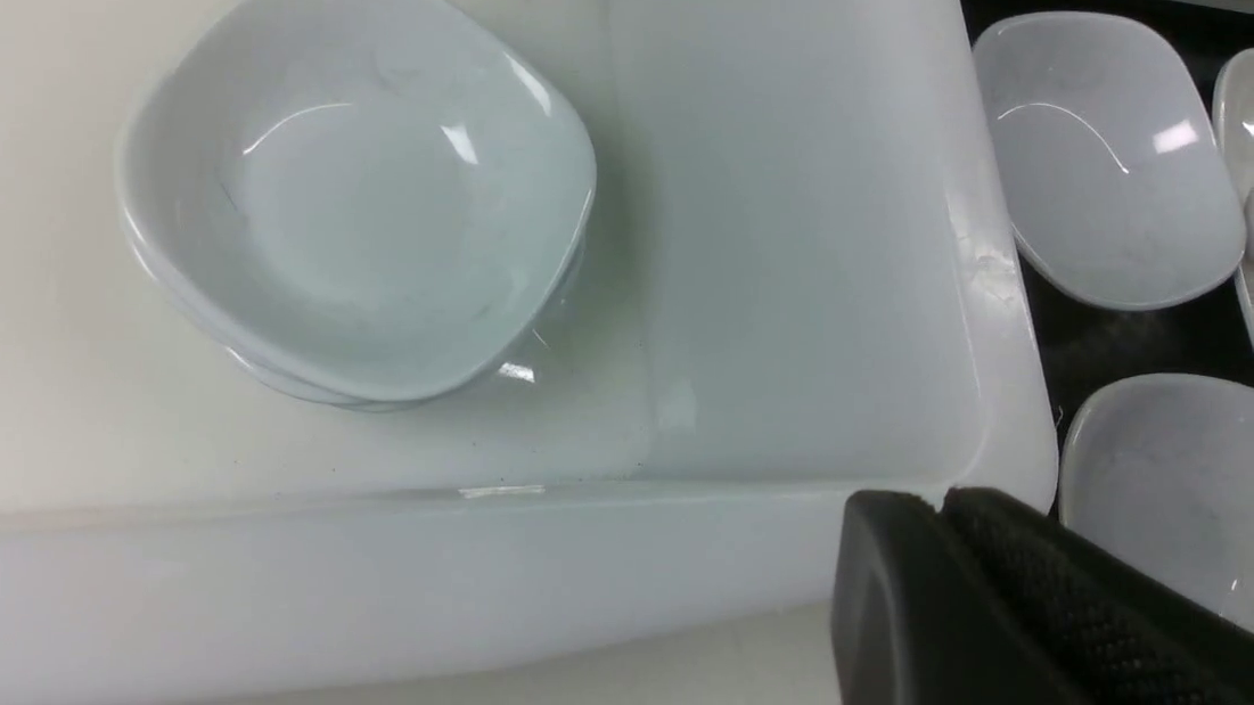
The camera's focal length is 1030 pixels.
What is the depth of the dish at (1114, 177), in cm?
42.6
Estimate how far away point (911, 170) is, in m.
0.246
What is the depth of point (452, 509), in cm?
19.0
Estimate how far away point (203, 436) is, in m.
0.316
